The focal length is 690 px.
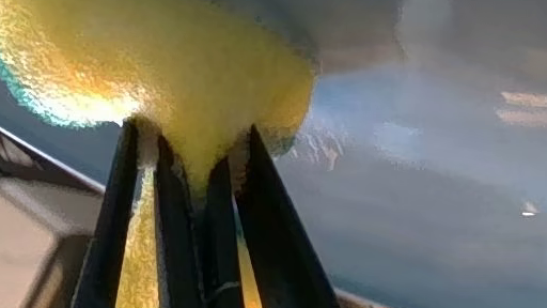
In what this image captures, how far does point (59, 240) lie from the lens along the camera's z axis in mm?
381

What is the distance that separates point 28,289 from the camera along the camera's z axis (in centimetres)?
40.1

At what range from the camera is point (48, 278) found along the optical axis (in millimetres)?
394

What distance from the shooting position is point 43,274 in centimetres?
39.3
